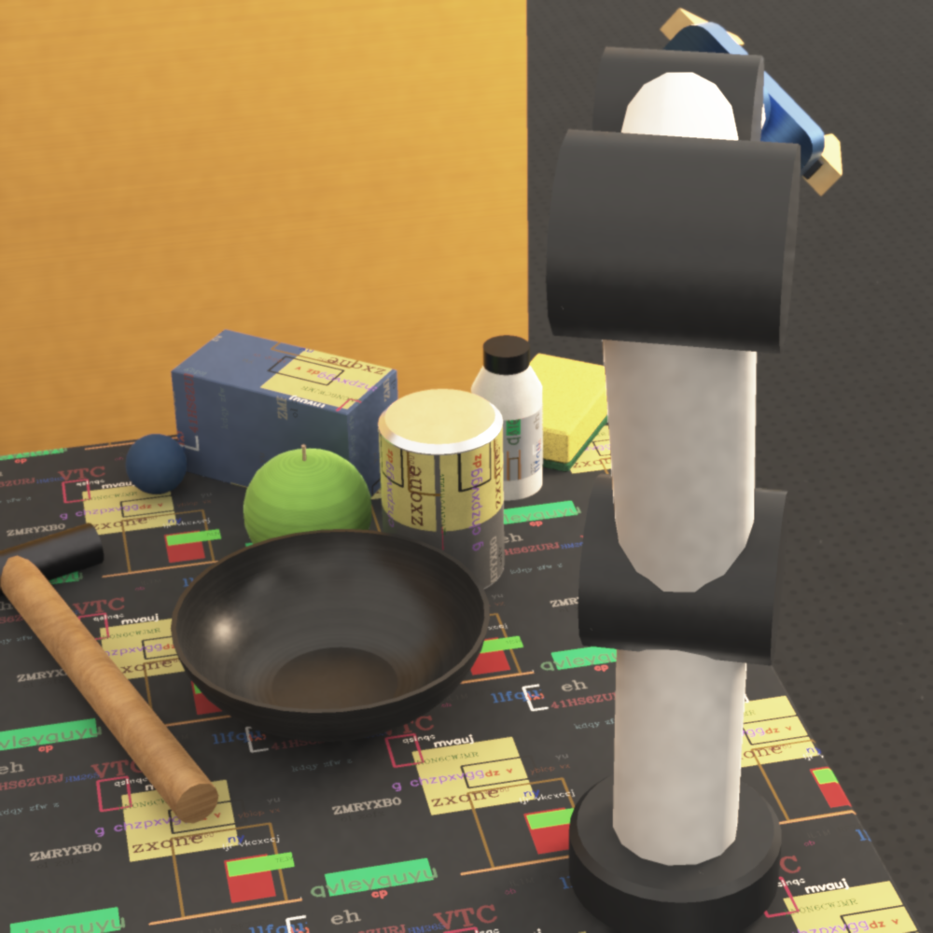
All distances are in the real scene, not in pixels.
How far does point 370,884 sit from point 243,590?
0.781 ft

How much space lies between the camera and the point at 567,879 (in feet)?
3.729

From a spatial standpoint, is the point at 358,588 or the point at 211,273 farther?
the point at 211,273

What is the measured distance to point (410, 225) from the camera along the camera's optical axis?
1824 mm

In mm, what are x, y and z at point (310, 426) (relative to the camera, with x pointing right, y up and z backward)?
(-99, 25, -1415)

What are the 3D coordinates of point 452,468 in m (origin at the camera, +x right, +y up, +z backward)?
(-0.008, -0.001, -1.300)

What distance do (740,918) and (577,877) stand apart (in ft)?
0.273

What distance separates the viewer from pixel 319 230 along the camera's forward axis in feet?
5.934

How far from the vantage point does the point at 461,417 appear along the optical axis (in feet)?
4.337

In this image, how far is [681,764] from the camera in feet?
3.477

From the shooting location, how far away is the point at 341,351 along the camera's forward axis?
6.133ft

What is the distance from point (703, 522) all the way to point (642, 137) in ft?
0.621

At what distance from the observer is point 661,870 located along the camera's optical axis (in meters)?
1.089

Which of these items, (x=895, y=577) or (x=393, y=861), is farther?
(x=895, y=577)

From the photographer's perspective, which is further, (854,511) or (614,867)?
(854,511)

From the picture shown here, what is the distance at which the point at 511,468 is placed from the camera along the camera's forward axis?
1436 millimetres

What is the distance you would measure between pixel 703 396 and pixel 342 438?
1.784ft
